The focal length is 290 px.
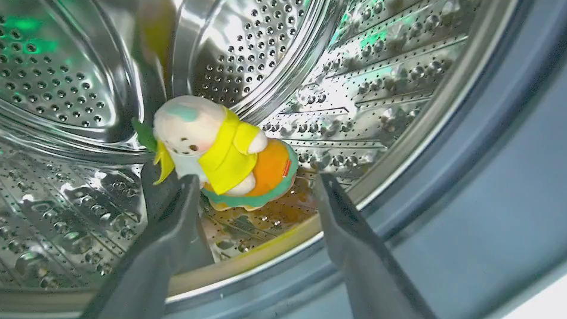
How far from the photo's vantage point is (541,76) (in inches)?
5.53

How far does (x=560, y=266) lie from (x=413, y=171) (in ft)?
0.268

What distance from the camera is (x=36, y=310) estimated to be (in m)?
0.131

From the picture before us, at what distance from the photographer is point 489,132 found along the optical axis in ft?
0.529

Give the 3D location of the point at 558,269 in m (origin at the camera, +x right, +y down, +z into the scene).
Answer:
(0.121, 0.048, 0.130)

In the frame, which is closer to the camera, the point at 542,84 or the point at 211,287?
the point at 542,84

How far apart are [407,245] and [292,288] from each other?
76 millimetres

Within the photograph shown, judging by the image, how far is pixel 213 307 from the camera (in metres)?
0.179

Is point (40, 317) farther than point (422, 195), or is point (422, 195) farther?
point (422, 195)

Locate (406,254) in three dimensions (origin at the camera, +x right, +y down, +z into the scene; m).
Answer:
(0.072, 0.056, 0.175)

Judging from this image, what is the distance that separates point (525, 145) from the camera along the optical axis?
145mm

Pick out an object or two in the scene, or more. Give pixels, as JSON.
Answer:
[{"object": "small orange-and-yellow plush toy", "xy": [225, 149]}, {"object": "perforated steel drum", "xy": [34, 60]}]

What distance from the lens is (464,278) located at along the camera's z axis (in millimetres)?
153

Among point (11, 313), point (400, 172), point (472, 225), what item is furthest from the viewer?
point (400, 172)

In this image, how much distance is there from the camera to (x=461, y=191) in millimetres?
168

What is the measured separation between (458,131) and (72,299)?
0.236 metres

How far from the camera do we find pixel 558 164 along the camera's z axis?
5.28 inches

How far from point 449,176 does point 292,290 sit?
11.9 centimetres
